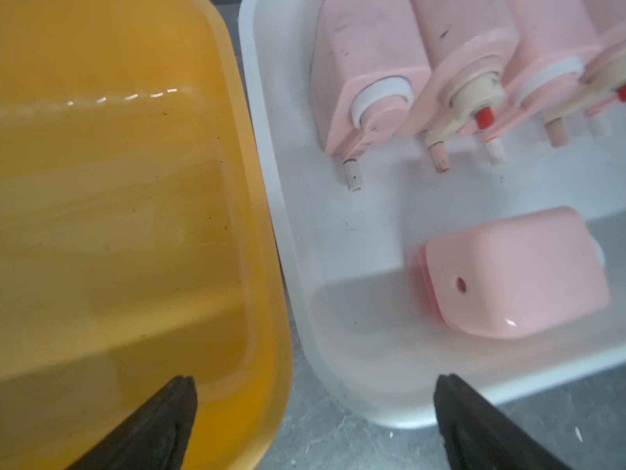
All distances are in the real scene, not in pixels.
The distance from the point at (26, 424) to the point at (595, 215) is 17.3 inches.
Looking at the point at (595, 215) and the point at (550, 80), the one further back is the point at (595, 215).
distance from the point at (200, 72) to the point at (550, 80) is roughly 8.9 inches
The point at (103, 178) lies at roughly 7.3 inches from the camera.
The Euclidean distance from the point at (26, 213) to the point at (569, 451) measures 16.3 inches.
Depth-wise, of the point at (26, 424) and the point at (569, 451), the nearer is the point at (26, 424).
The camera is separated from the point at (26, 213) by 6.9 inches.
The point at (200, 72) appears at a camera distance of 7.1 inches.
